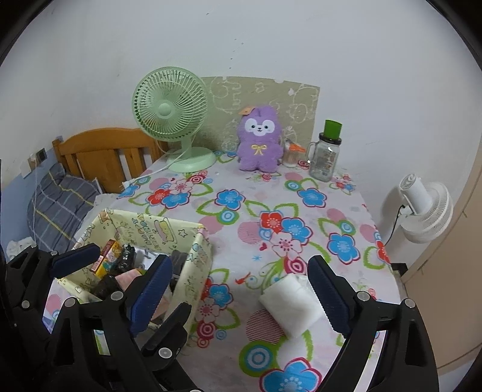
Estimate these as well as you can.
In the photo, does the green fan lie right or left of the purple plush toy? Left.
Look at the green fan: is the white cloth seen at x=292, y=301 to its left or its right in the photo? Right.
Does the purple plush toy span less than 8.6 centimeters in width? No.
Compared to the purple plush toy, which way vertically is the white cloth seen at x=292, y=301 in the image, down or up? Down.
Depth from the camera, the white cloth seen at x=292, y=301 as reference: is the purple plush toy farther or closer? Farther.
With the white cloth seen at x=292, y=301 as the reference, is the green fan down or up on screen? Up.
